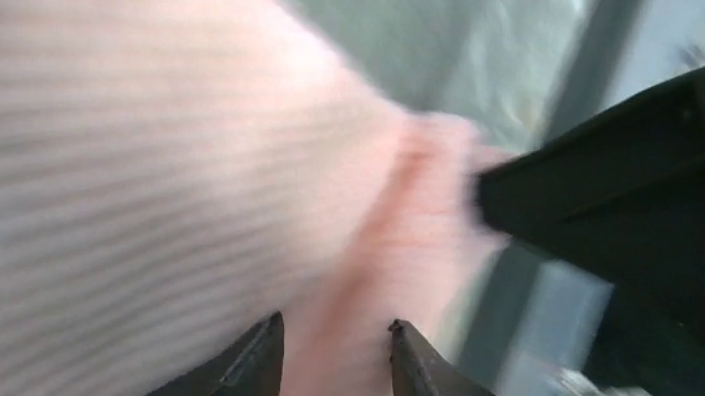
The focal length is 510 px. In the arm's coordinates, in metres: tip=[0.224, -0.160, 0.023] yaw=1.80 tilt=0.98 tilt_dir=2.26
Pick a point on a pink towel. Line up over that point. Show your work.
Pink towel: at (171, 168)
Where the gripper would land: (295, 310)
Error right in the picture ≈ -0.033 m
Error up in the picture ≈ 0.053 m
Picture right, in the arm's axes = (cos(yaw), sin(yaw)) = (cos(1.80), sin(1.80)) = (-0.227, 0.974)
Picture up, in the arm's axes = (-sin(yaw), cos(yaw)) = (-0.974, -0.227)
Move = error right × picture right + error up × picture up = -0.033 × (-0.227, 0.974) + 0.053 × (-0.974, -0.227) = (-0.044, -0.044) m
New position = tip + move = (0.224, -0.160) + (-0.044, -0.044) = (0.180, -0.204) m
Distance to move = √((-0.044)² + (-0.044)²) = 0.062 m
Lined up already (within 0.02 m)? 0.062 ≥ 0.02, so no
